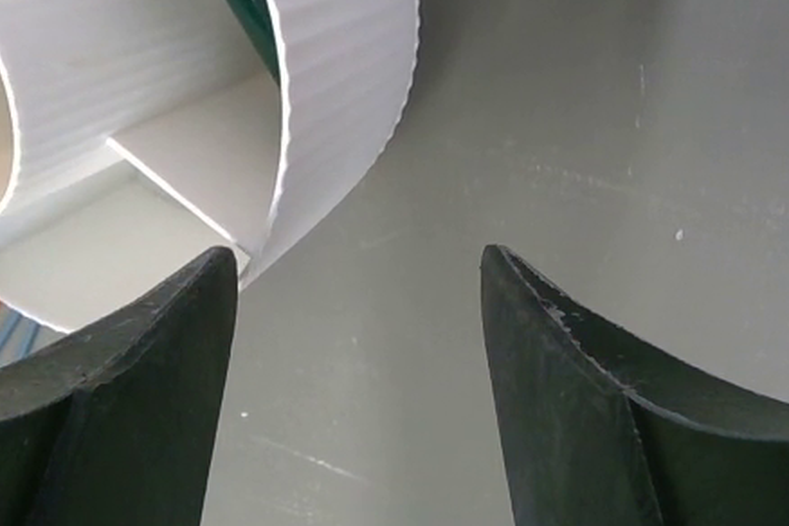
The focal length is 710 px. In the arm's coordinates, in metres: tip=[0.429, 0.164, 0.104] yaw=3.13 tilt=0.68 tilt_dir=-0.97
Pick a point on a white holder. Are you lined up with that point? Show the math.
White holder: pixel (108, 139)
Where the gripper would land if lowered vertically: (476, 148)
Gap right in the image ≈ -0.053 m
Gap up in the image ≈ 0.022 m
Image right, in the arm's axes = (cos(yaw), sin(yaw)) = (cos(3.13), sin(3.13)) = (-1.000, 0.012)
Image up, in the arm's axes = (-sin(yaw), cos(yaw)) = (-0.012, -1.000)
Move = gap right × image right + gap up × image up = -0.053 × (-1.000, 0.012) + 0.022 × (-0.012, -1.000) = (0.053, -0.023) m
Goal = tip + move = (0.429, 0.164) + (0.053, -0.023) = (0.482, 0.141) m
Length of the move = √(0.053² + (-0.023)²) = 0.058 m
Lined up (within 0.02 m)? 0.058 ≥ 0.02, so no
